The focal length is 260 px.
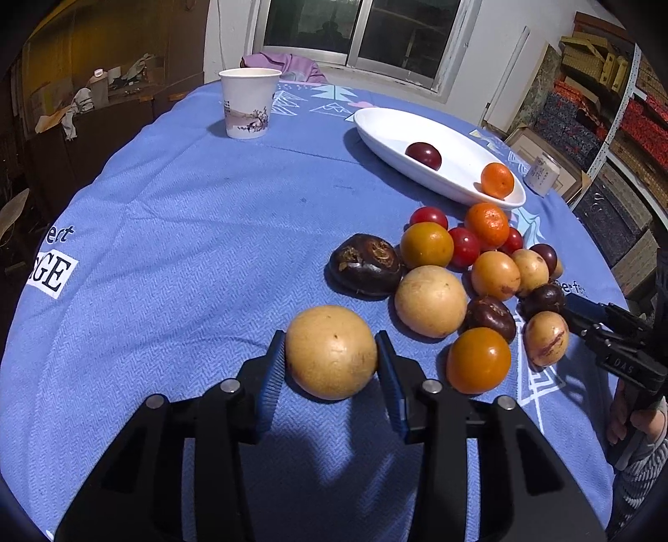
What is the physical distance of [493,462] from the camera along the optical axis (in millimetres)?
46

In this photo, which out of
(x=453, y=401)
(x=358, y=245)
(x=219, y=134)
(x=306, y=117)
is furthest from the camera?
(x=306, y=117)

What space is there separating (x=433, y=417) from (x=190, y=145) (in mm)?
311

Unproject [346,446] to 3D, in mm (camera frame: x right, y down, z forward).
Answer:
(8, 79, 99)

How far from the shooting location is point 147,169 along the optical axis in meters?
0.186

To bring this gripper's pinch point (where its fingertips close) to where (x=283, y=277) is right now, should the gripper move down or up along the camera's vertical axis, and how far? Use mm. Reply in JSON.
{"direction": "up", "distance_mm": 33}

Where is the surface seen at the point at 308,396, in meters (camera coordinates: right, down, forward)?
(-0.010, 0.058, 0.112)

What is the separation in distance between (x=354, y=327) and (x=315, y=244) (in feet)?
0.275

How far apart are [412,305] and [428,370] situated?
0.040 m

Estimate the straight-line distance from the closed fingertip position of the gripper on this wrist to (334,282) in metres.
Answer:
0.041

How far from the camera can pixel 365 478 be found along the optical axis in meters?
0.089

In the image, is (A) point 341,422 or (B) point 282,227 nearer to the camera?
(A) point 341,422

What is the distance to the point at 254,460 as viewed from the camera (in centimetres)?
8.8

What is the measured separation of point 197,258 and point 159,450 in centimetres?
12.4

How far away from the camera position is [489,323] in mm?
135

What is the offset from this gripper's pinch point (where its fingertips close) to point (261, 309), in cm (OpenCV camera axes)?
(-3.7, -1.6, 0.6)

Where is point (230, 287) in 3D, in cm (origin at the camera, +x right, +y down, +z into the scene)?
(-5.8, 0.7, 14.2)

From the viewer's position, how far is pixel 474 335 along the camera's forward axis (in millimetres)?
120

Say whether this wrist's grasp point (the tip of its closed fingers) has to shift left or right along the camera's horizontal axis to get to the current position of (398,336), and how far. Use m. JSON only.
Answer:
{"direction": "right", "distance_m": 0.040}

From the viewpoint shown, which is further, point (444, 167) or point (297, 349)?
point (444, 167)

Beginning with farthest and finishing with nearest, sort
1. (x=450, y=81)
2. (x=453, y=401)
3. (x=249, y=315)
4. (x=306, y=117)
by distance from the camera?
(x=450, y=81) → (x=306, y=117) → (x=249, y=315) → (x=453, y=401)

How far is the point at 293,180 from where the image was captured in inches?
8.64

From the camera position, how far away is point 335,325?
10.4 centimetres

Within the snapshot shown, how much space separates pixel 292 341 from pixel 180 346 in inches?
2.45

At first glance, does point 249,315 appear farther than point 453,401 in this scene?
Yes

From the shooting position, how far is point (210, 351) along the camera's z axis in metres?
0.116

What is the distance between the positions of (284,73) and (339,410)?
3.860 ft
